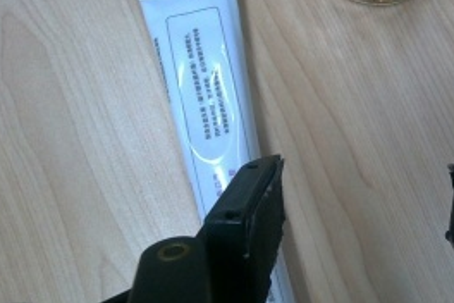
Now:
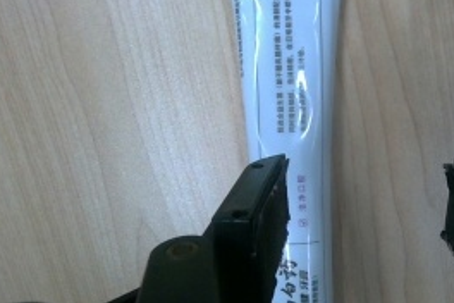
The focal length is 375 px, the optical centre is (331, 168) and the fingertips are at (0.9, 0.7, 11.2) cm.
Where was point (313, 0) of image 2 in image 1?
[218, 32]
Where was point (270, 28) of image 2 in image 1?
[186, 59]
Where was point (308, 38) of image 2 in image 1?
[218, 60]
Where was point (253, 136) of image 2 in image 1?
[186, 145]
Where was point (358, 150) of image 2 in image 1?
[289, 151]
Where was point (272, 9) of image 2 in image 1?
[185, 45]
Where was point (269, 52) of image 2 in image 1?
[188, 77]
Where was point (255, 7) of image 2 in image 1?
[172, 48]
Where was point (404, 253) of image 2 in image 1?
[357, 240]
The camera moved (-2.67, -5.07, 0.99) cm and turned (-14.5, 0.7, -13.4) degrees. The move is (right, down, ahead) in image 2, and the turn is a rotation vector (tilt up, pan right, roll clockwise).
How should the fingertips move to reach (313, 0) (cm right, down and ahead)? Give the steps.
Match in image 1: (218, 32)
Lens distortion: small
Without the rotation = (218, 32) rotated by (14.5, -0.7, 13.4) degrees = (248, -117)
Parallax in y = -117 - 0 = -117 px
Pixels from centre = -117 - 168 = -285 px
Depth = (focal length * move down - pixels from centre * move ahead) / parallax = (375 * (-5.07) - (-285) * 0.99) / (-117) = (-1901.25 - (-282.15)) / (-117) = -1619.1 / (-117) = 13.8 cm
Right of the camera = (x - centre x) * depth / focal length = (313 - 331) * 13.8 / 375 = -0.7 cm
Down from the camera = (y - centre y) * depth / focal length = (0 - 168) * 13.8 / 375 = -6.2 cm
Offset = (right, down, depth) - fingertips = (-0.7, -6.2, 13.8) - (0.9, 0.7, 11.2) = (-1.6, -6.9, 2.6) cm
If I closed now, would that point be between the fingertips? no
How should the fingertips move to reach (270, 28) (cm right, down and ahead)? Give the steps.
Match in image 1: (186, 59)
Lens distortion: small
Without the rotation = (186, 59) rotated by (14.5, -0.7, 13.4) degrees = (207, -92)
Parallax in y = -92 - 28 = -120 px
Pixels from centre = -92 - 168 = -260 px
Depth = (focal length * move down - pixels from centre * move ahead) / parallax = (375 * (-5.07) - (-260) * 0.99) / (-120) = (-1901.25 - (-257.4)) / (-120) = -1643.85 / (-120) = 13.7 cm
Right of the camera = (x - centre x) * depth / focal length = (270 - 331) * 13.7 / 375 = -2.2 cm
Down from the camera = (y - centre y) * depth / focal length = (28 - 168) * 13.7 / 375 = -5.1 cm
Offset = (right, down, depth) - fingertips = (-2.2, -5.1, 13.7) - (0.9, 0.7, 11.2) = (-3.1, -5.8, 2.5) cm
If I closed now, would that point be between the fingertips? no
